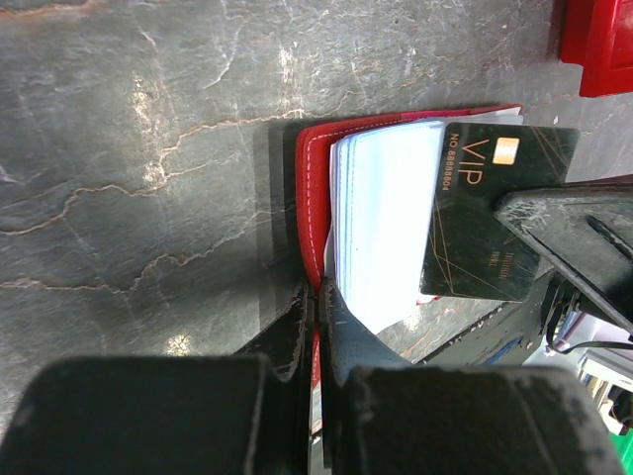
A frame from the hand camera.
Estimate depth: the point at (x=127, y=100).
0.092 meters
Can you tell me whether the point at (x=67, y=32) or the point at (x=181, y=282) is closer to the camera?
the point at (x=67, y=32)
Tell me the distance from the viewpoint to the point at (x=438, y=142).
0.159 meters
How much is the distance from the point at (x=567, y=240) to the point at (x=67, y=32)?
0.186 meters
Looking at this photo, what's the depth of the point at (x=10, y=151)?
0.081 meters
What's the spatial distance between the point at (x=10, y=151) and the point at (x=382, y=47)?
0.117 meters
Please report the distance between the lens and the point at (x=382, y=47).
0.140 meters
